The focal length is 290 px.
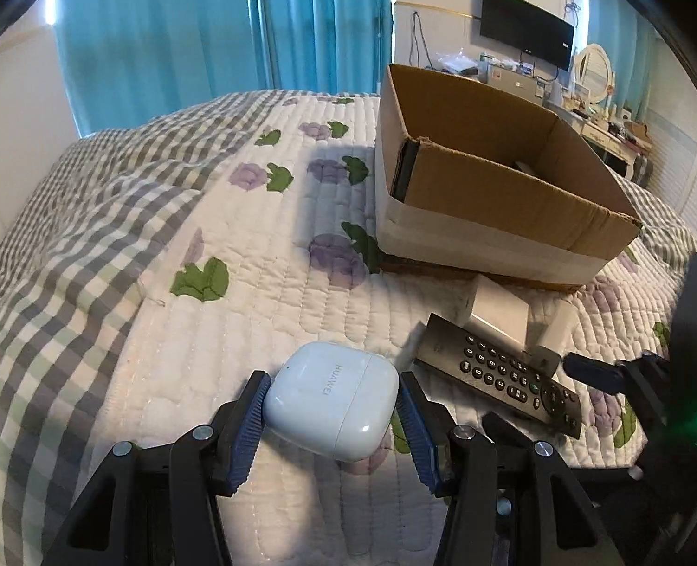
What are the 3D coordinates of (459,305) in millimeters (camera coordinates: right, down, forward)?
(85, 16, 207)

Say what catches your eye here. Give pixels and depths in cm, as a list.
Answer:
- quilt [181, 341]: 11.1 cm

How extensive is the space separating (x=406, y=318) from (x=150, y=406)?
0.160 m

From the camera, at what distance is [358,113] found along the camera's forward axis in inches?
14.45

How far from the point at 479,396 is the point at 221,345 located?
0.514 feet

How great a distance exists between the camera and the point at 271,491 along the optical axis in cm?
10.3

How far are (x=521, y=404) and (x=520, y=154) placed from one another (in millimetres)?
294

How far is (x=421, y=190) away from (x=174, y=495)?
0.535 feet

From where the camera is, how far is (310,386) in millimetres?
99

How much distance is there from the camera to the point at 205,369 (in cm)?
11.2

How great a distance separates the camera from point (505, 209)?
0.146 metres

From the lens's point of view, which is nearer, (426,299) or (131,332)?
(131,332)

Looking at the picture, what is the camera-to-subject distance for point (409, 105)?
0.257 metres

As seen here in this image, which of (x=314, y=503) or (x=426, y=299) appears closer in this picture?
(x=314, y=503)

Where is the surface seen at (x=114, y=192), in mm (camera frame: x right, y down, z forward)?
(-170, -72, 150)

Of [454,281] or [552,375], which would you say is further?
[454,281]

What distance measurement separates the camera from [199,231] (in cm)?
15.6

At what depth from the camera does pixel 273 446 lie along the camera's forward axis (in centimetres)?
11.7
